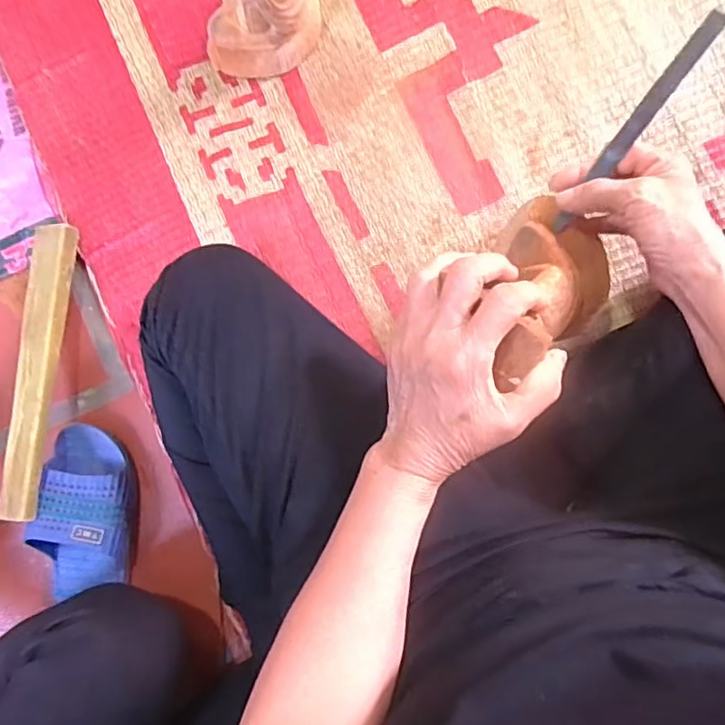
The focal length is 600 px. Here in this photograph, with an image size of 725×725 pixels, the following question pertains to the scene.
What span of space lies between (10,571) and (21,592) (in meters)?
0.03

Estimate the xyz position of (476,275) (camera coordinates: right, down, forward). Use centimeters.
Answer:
(6.5, -5.0, 34.6)

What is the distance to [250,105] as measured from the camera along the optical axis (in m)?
0.57

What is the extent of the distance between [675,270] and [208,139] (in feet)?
1.38

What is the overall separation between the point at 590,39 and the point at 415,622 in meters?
0.51

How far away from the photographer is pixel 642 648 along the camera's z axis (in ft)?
0.94

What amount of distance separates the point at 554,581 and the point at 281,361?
0.753 feet

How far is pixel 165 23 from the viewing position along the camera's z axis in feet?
1.88

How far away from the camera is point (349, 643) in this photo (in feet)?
1.12

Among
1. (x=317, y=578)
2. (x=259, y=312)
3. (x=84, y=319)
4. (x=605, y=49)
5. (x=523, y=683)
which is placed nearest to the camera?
(x=523, y=683)

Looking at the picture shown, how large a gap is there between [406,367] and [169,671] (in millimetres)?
340

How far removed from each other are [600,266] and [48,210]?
51.8 centimetres

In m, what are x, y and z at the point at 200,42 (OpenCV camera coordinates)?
(-0.156, -0.307, 0.574)

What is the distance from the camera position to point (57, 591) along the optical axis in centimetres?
57.2

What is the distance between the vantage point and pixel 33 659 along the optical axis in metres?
0.45

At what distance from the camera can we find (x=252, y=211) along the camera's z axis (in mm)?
569

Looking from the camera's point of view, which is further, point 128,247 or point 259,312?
point 128,247

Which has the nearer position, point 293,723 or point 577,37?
point 293,723

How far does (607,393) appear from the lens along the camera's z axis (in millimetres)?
472

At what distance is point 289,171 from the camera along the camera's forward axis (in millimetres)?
569

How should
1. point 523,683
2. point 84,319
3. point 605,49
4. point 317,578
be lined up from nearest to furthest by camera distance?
point 523,683, point 317,578, point 605,49, point 84,319

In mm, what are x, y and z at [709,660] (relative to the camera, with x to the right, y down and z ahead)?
(155, 133, 268)

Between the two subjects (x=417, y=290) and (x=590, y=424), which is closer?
(x=417, y=290)
